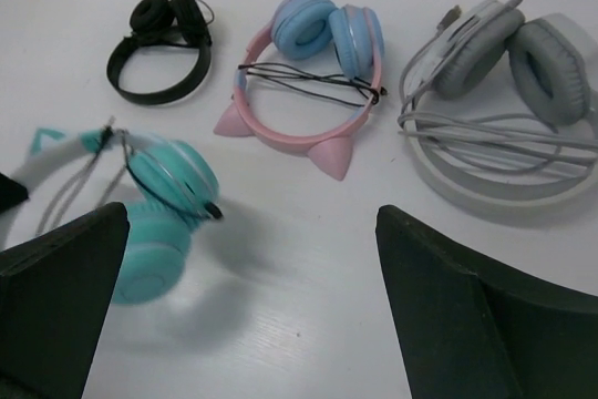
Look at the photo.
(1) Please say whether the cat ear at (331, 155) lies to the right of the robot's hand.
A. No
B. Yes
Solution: B. Yes
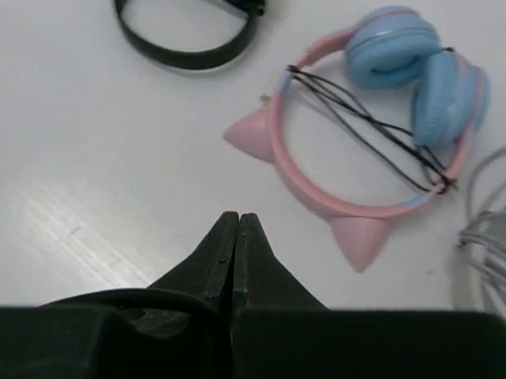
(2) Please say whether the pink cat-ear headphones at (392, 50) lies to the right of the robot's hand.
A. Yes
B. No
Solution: A. Yes
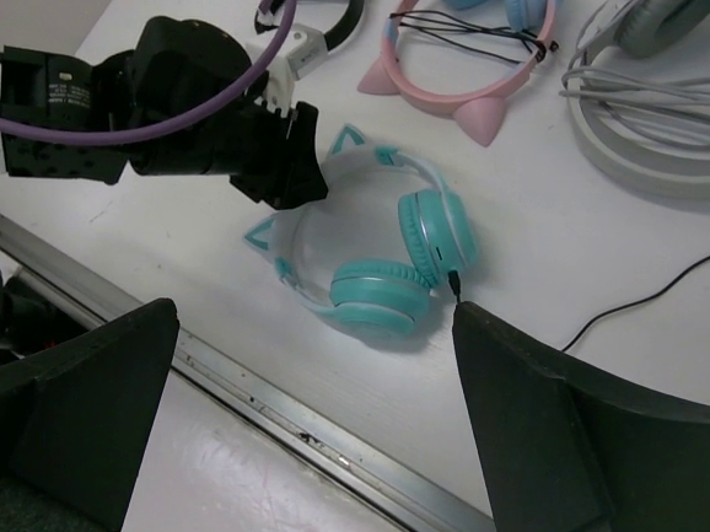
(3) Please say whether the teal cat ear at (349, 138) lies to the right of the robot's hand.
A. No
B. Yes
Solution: B. Yes
